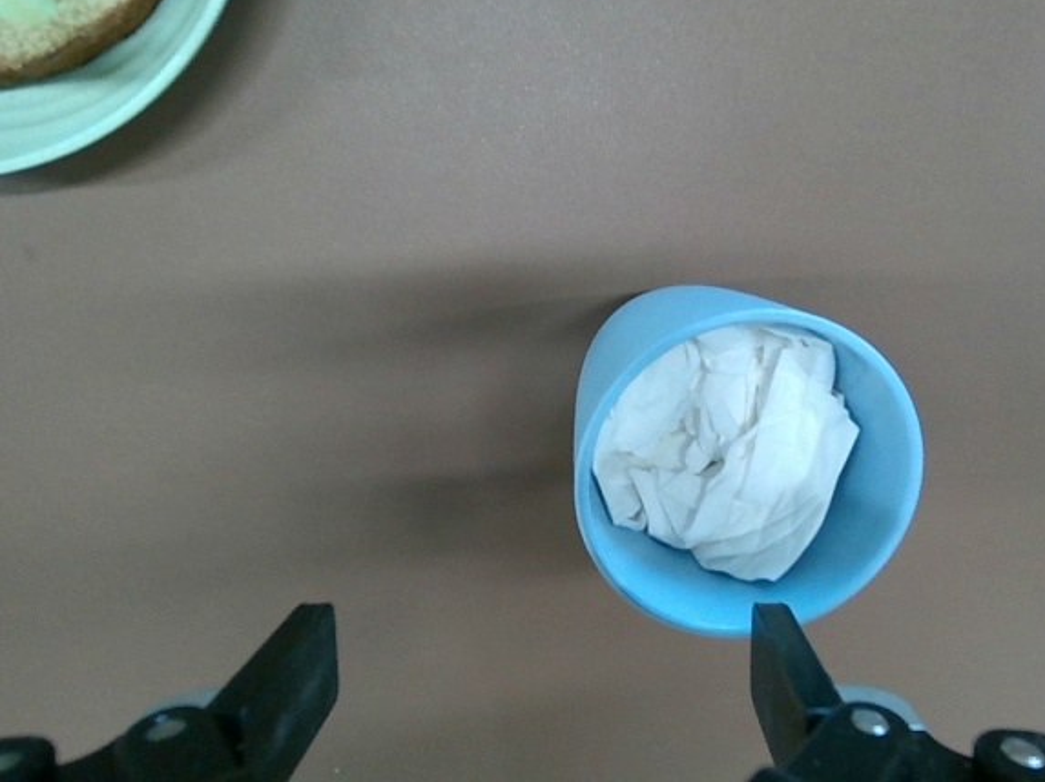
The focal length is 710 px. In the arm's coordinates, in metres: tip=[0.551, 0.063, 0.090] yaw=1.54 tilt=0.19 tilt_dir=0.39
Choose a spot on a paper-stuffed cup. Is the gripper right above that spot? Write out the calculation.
Paper-stuffed cup: pixel (659, 576)
Spot straight below the gripper: (539, 451)
Gap right in the picture ≈ 0.029 m
Gap up in the picture ≈ 0.001 m
Picture right, in the arm's axes = (cos(yaw), sin(yaw)) = (cos(1.54), sin(1.54)) = (0.031, 1.000)
Picture up, in the arm's axes = (-sin(yaw), cos(yaw)) = (-1.000, 0.031)
Move = gap right * picture right + gap up * picture up = 0.029 * (0.031, 1.000) + 0.001 * (-1.000, 0.031) = (0.000, 0.029) m
New position = tip + move = (0.551, 0.063) + (0.000, 0.029) = (0.551, 0.092) m
Length of the move = sqrt(0.000^2 + 0.029^2) = 0.029 m
Lined up (within 0.02 m)? 0.029 >= 0.02, so no
